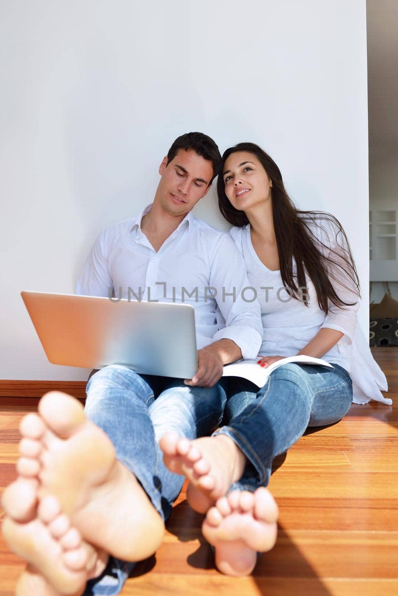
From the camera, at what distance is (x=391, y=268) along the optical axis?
28.7 feet

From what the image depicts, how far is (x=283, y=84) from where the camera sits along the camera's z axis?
2286mm

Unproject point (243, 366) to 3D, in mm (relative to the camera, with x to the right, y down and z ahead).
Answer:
(132, 202, 1525)

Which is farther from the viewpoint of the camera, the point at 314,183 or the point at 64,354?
the point at 314,183

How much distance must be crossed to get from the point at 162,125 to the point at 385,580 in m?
1.98

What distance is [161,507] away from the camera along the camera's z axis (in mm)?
1006

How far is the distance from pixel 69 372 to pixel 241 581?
5.55 feet

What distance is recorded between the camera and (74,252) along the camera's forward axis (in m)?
2.38

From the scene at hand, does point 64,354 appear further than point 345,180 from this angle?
No

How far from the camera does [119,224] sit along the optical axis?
206 cm

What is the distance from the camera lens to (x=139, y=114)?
235cm

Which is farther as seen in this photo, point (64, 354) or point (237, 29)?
point (237, 29)

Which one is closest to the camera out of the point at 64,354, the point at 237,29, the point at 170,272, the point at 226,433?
the point at 226,433

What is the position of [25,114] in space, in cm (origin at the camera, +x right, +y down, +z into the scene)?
(-81, -85, 241)

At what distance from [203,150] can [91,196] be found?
0.68m

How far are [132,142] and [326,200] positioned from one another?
915 millimetres

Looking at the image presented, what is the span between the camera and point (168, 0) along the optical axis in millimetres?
2333

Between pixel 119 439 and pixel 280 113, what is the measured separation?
5.77ft

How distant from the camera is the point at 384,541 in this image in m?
1.04

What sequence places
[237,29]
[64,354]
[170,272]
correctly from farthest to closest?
[237,29] → [170,272] → [64,354]

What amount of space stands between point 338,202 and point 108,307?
54.3 inches

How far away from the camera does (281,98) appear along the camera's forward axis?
2287mm

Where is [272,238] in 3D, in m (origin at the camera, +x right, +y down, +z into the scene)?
(0.29, -0.23, 2.01)
